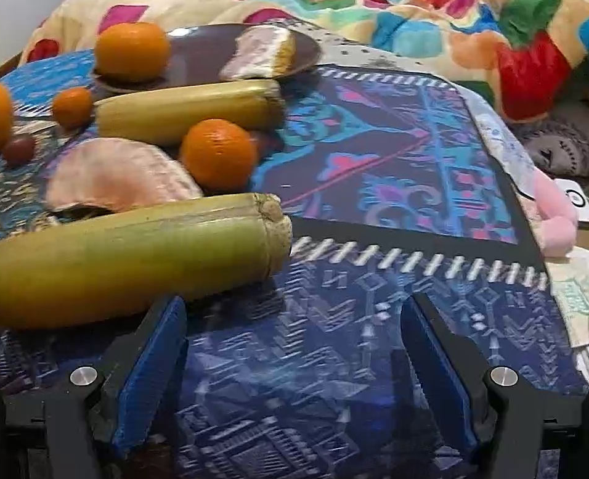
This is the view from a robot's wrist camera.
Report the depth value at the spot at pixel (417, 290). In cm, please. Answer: 14.8
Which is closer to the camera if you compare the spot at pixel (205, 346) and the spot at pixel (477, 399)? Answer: spot at pixel (477, 399)
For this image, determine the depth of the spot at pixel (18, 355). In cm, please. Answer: 11.3
